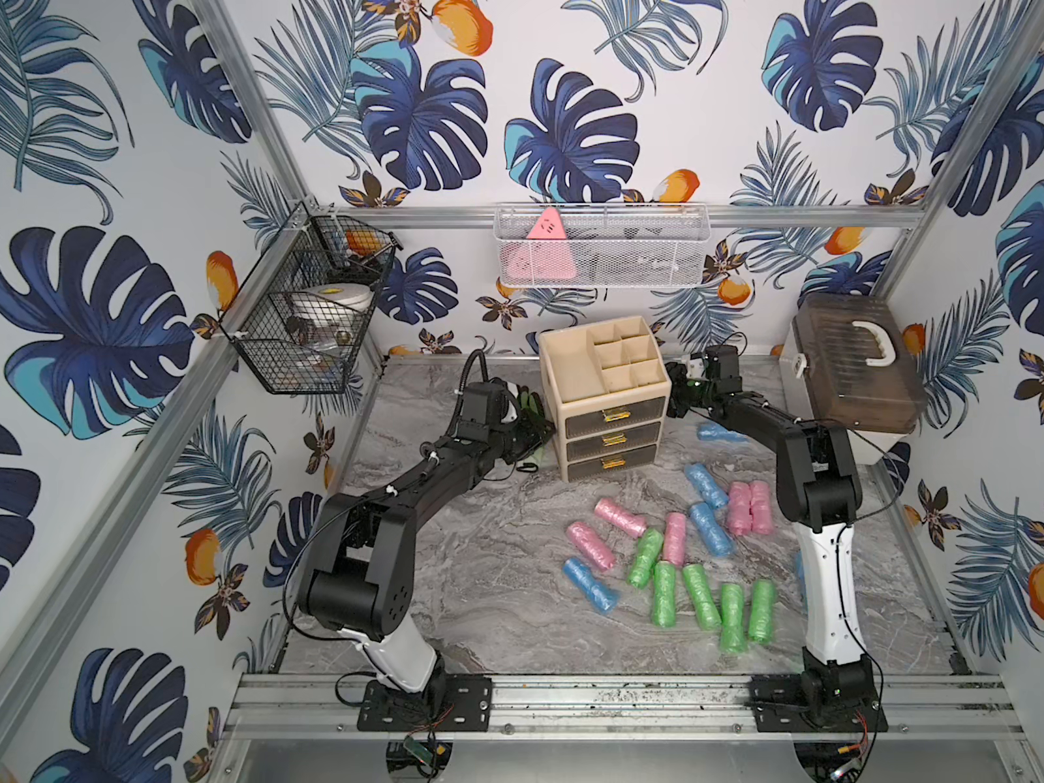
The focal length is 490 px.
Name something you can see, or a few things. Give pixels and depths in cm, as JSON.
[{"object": "pink roll right pair", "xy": [738, 517], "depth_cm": 93.5}, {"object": "aluminium base rail", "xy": [718, 703], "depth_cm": 76.7}, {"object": "black wire basket", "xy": [299, 321], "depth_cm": 81.7}, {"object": "white bowl in basket", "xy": [358, 298], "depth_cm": 84.0}, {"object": "white wire shelf basket", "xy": [539, 245], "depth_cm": 93.3}, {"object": "brown lidded storage box", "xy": [855, 355], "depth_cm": 102.6}]
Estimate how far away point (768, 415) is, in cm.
75.7
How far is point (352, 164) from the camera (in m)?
0.891
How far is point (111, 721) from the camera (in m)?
0.558
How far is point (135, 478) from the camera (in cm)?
56.4
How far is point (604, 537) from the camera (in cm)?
94.0
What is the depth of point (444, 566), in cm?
90.6
